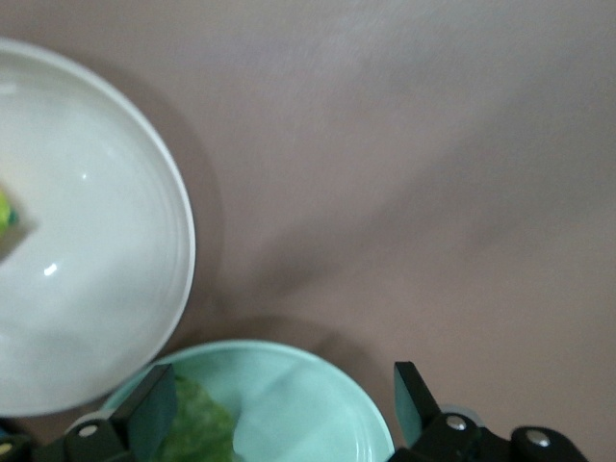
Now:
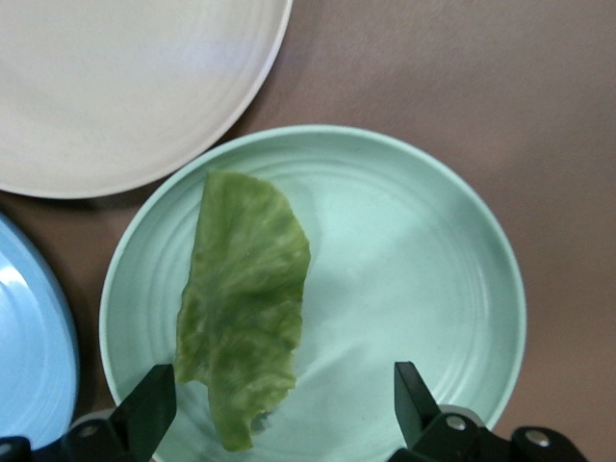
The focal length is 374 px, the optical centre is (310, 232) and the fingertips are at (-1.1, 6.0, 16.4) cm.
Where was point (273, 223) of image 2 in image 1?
[200, 407]
